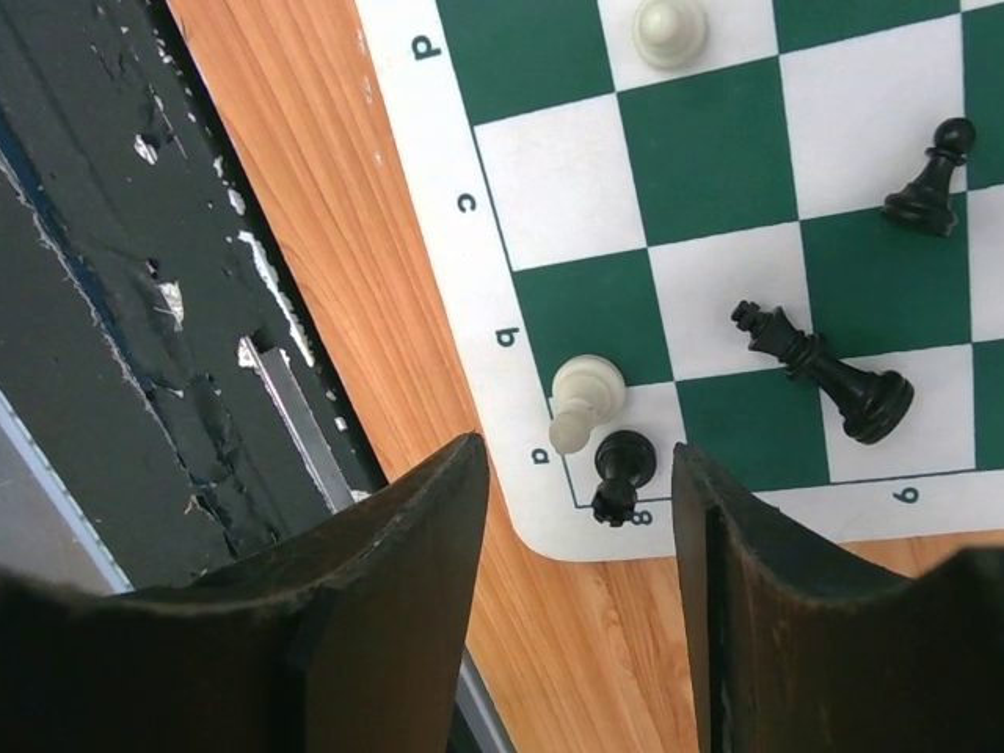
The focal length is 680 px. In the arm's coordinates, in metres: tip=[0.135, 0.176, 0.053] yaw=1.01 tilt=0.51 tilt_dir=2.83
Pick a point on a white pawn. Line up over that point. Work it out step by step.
White pawn: at (589, 391)
Spot straight below the gripper: (591, 415)
Gap right in the picture ≈ -0.002 m
Gap up in the picture ≈ 0.002 m
Picture right, in the arm's axes = (cos(yaw), sin(yaw)) = (cos(1.01), sin(1.01)) = (0.532, 0.847)
Picture up, in the arm's axes = (-sin(yaw), cos(yaw)) = (-0.847, 0.532)
Move = gap right × picture right + gap up × picture up = -0.002 × (0.532, 0.847) + 0.002 × (-0.847, 0.532) = (-0.003, -0.001) m
Target = tip + move = (0.135, 0.176) + (-0.003, -0.001) = (0.132, 0.175) m
Length of the move = √((-0.003)² + (-0.001)²) = 0.003 m
Lined up already (within 0.02 m)? 0.003 < 0.02, so yes
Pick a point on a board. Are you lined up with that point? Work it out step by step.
Board: at (640, 195)
Spot straight below the gripper: (591, 415)
Gap right in the picture ≈ 0.010 m
Gap up in the picture ≈ 0.051 m
Picture right, in the arm's axes = (cos(yaw), sin(yaw)) = (cos(1.01), sin(1.01)) = (0.532, 0.847)
Picture up, in the arm's axes = (-sin(yaw), cos(yaw)) = (-0.847, 0.532)
Move = gap right × picture right + gap up × picture up = 0.010 × (0.532, 0.847) + 0.051 × (-0.847, 0.532) = (-0.038, 0.036) m
Target = tip + move = (0.135, 0.176) + (-0.038, 0.036) = (0.097, 0.212) m
Length of the move = √((-0.038)² + 0.036²) = 0.052 m
Lined up (within 0.02 m)? 0.052 ≥ 0.02, so no
